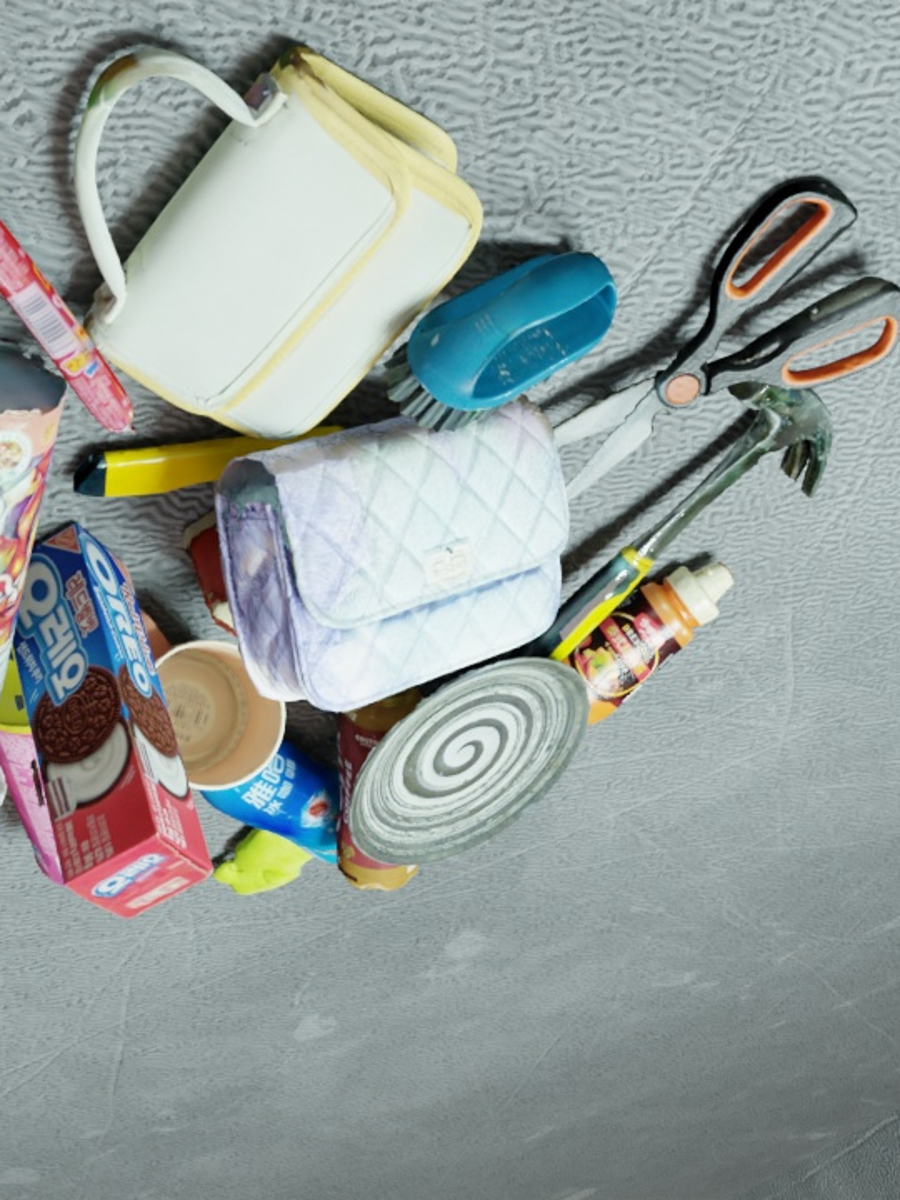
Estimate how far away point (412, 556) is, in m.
0.749
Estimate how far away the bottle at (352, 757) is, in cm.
101.5
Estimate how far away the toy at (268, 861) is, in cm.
116.5
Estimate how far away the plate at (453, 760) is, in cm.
97.7
